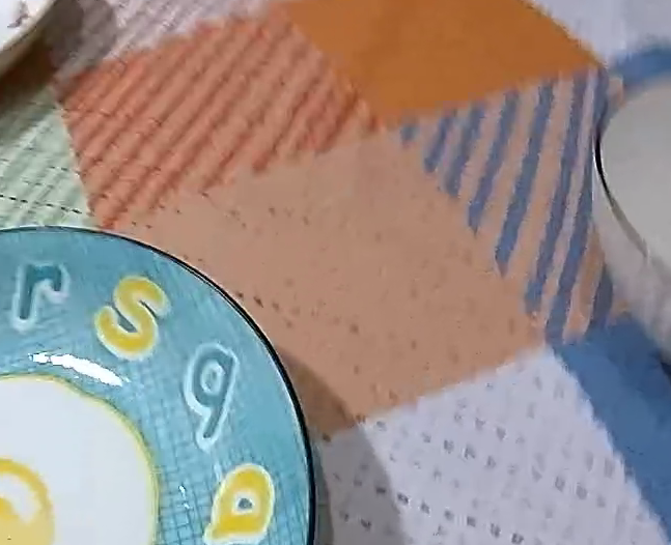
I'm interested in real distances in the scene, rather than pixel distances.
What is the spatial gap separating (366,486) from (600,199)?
0.103m

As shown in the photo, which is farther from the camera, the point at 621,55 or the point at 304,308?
the point at 621,55

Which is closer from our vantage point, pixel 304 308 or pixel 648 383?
pixel 648 383

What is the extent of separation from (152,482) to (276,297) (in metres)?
0.079

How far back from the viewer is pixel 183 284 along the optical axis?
0.723ft

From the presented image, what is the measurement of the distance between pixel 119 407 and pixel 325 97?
17.2 centimetres

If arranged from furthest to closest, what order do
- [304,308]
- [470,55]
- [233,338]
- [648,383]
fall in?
[470,55] → [304,308] → [648,383] → [233,338]

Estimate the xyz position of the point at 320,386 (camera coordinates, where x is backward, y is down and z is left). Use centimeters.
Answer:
(-23.3, 3.4, 0.4)

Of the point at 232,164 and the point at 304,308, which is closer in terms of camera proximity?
the point at 304,308

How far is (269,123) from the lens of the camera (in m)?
0.322

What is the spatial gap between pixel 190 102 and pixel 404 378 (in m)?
0.171

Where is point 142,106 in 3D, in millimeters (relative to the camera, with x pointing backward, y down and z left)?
(-338, -77, 84)

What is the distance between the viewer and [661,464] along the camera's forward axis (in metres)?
0.211

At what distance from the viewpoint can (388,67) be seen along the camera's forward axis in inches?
13.65

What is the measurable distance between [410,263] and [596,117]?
124mm

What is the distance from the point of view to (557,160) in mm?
300

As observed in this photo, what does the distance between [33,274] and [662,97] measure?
21.3 centimetres

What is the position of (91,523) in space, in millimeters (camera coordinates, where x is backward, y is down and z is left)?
(-195, 68, 66)

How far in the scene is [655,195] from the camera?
239 millimetres

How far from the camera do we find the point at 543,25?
37.2 centimetres

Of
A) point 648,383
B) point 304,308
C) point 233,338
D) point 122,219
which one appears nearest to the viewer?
point 233,338

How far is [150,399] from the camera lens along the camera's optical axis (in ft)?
0.719

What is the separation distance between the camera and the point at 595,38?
1.191ft
